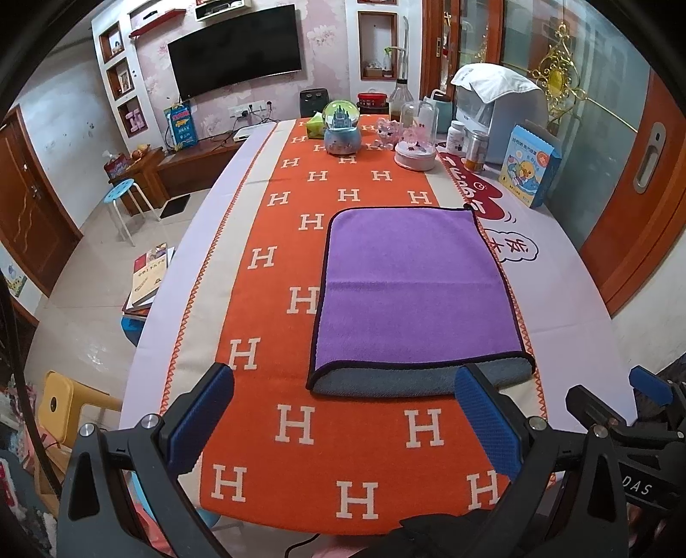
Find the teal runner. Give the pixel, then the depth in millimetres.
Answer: I don't see any teal runner in this image.
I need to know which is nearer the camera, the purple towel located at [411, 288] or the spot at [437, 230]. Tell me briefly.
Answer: Looks like the purple towel located at [411, 288].
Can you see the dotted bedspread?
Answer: no
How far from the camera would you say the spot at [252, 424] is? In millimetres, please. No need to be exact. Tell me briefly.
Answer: 275 mm from the camera.
